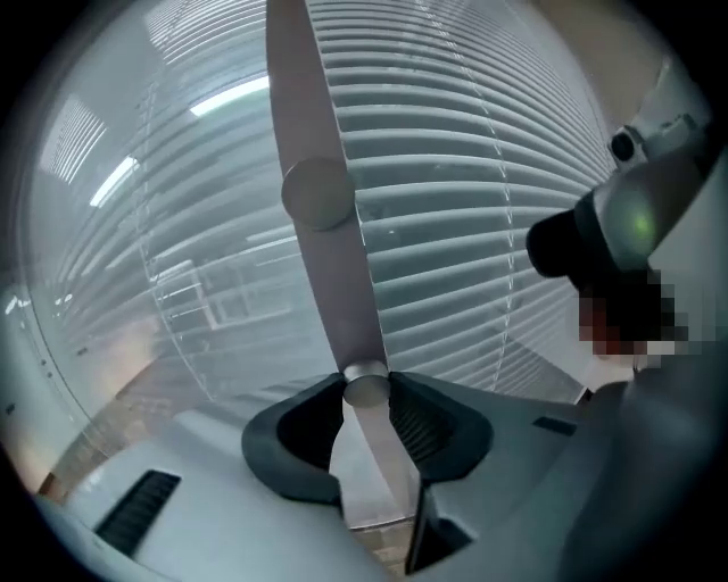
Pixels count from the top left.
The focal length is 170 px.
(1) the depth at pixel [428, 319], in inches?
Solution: 5.7 inches from the camera.
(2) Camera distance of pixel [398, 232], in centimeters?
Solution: 12.0 centimeters.
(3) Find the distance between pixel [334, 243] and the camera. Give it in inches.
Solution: 3.4 inches from the camera.
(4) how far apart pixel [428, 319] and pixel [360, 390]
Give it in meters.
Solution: Just about 0.084 meters.
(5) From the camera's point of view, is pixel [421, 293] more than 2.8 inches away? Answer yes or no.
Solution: yes
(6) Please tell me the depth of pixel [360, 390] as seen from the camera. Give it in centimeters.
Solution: It's about 9.4 centimeters away.
